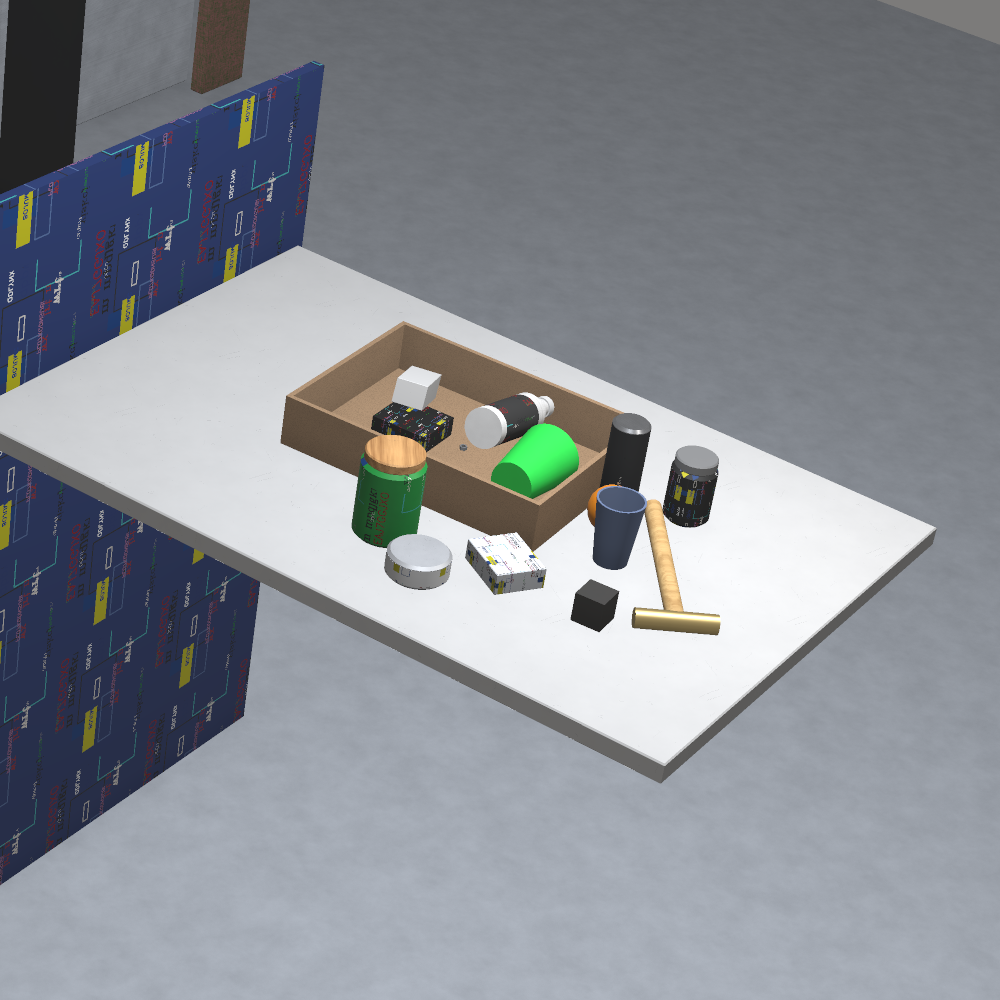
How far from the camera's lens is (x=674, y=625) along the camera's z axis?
368.5 cm

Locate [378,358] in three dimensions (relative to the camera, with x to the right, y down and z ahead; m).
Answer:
(-0.172, -0.201, 4.109)

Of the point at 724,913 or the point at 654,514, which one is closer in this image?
the point at 654,514

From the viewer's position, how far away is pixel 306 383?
12.976 ft

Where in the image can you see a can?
(418,562)

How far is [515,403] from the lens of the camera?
3927 mm

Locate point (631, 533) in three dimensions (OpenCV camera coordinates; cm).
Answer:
(17.1, 4.4, 377.5)

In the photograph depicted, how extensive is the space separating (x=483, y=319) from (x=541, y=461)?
2474 millimetres

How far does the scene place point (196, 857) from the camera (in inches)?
181.37

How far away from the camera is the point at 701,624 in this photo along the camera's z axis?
3.69 m

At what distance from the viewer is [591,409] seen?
4034 mm

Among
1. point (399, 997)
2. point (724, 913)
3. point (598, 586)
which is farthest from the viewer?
point (724, 913)

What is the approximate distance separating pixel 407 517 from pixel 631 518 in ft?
0.95

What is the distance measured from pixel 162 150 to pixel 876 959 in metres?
1.73

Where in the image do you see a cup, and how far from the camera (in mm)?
(616, 525), 3760 mm

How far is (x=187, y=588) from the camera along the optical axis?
460.6cm

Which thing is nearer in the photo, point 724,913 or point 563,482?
point 563,482

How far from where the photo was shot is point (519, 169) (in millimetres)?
7005

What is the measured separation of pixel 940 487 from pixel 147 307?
7.557 ft
